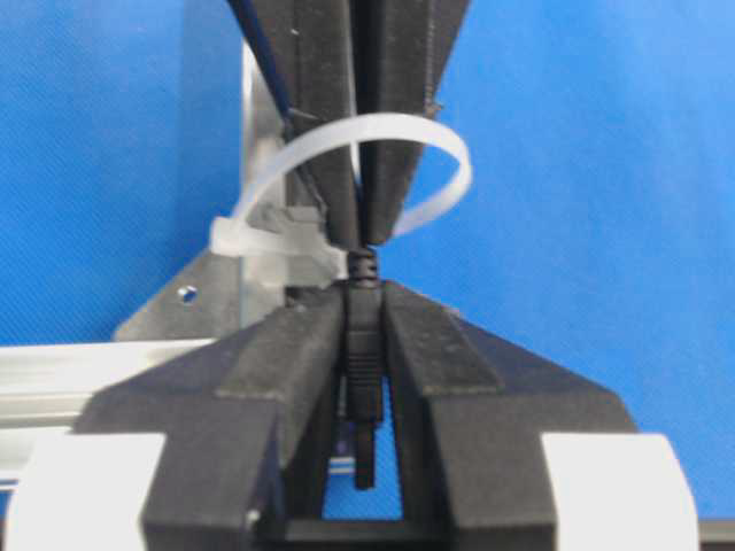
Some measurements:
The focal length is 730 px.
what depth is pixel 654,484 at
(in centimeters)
Close to 6.4 cm.
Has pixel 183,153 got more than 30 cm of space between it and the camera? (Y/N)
N
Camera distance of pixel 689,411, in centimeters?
Its depth is about 19.0 cm.
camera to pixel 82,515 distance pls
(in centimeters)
It's about 6.2 cm away.
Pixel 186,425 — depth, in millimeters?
71 mm from the camera.
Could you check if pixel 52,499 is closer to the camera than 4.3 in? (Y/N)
Y
